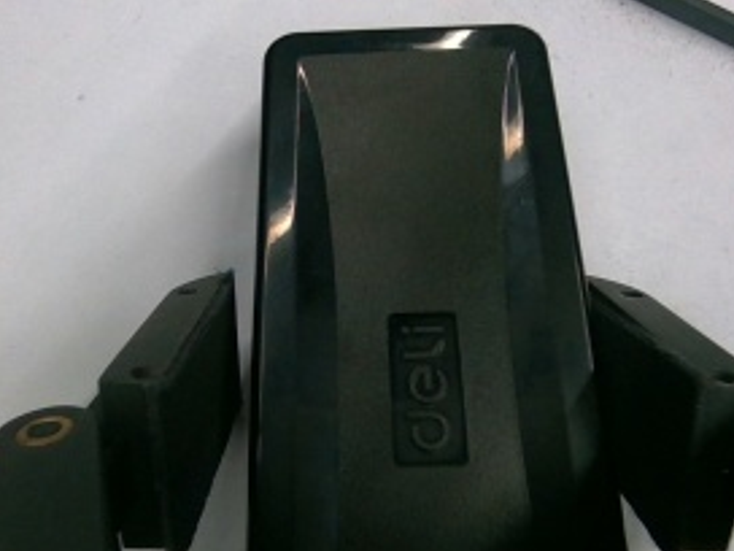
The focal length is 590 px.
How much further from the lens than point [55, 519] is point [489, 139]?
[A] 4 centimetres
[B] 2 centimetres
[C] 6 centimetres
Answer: [A]
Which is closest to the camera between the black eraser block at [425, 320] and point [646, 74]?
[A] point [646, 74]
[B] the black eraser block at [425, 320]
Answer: [B]
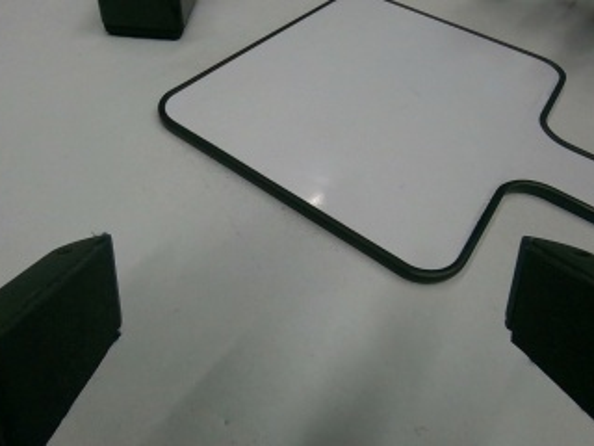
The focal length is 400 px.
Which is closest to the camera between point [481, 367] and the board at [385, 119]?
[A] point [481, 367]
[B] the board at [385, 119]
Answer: [A]
